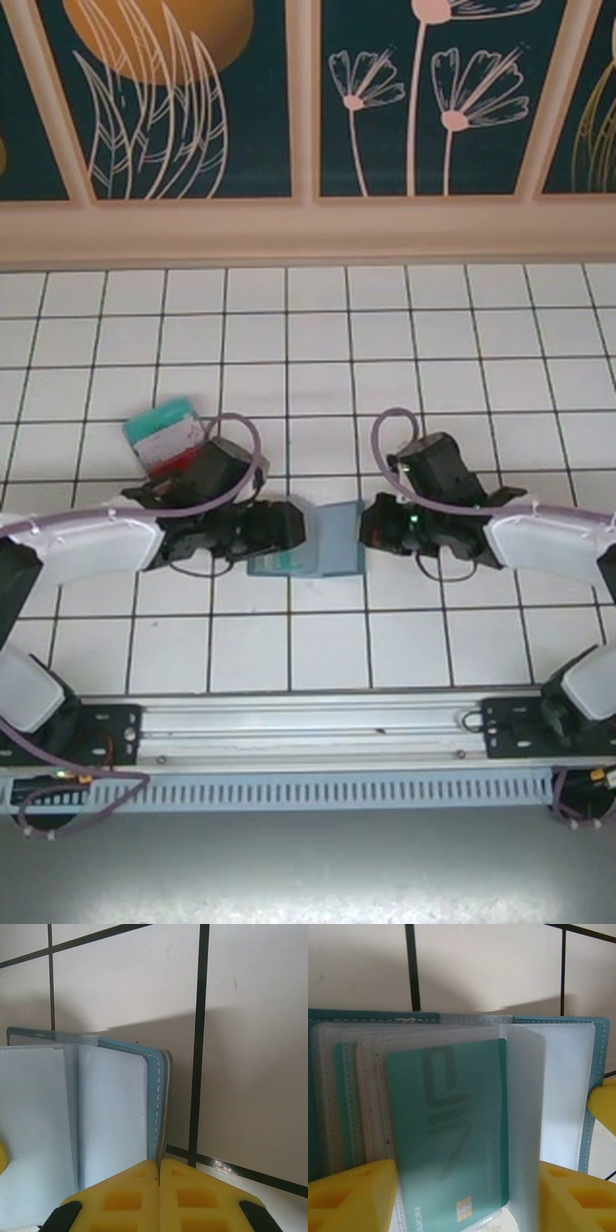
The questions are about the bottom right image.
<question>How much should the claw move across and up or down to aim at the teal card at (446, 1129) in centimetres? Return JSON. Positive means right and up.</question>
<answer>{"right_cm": -0.6, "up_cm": 1.0}</answer>
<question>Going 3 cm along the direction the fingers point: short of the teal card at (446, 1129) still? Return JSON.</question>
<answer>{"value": false}</answer>
